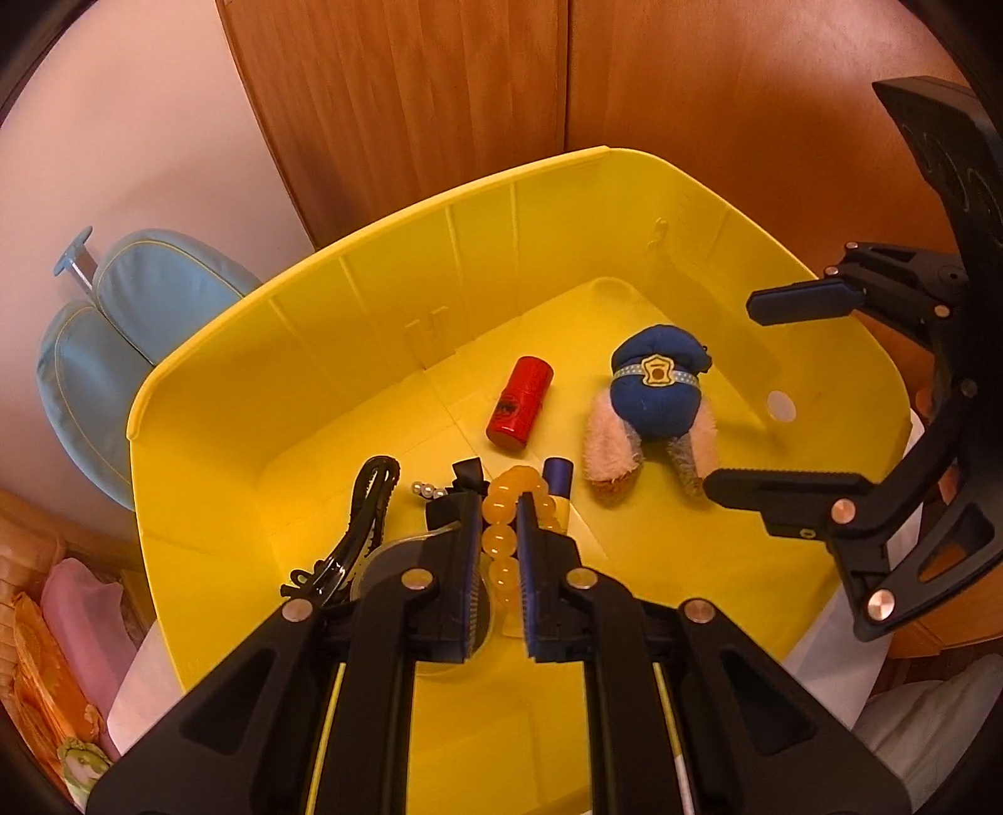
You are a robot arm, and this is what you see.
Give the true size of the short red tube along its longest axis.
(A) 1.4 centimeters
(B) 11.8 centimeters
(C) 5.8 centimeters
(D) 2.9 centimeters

(C) 5.8 centimeters

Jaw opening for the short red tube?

2.5 centimeters

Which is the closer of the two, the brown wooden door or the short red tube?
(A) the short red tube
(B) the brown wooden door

(A) the short red tube

